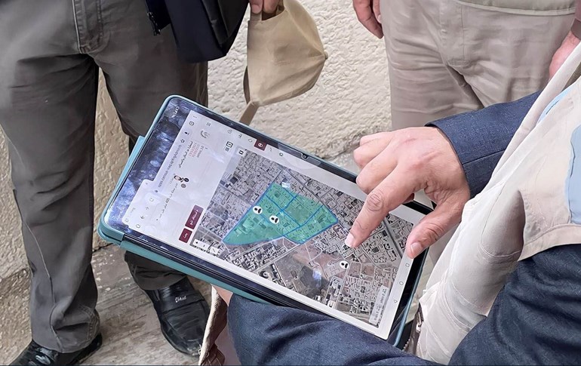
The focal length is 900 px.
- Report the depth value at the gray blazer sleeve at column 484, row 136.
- about 74.5 cm
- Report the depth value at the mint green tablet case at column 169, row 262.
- about 73.1 cm
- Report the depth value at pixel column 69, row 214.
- about 107.6 cm
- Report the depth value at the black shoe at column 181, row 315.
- about 125.0 cm
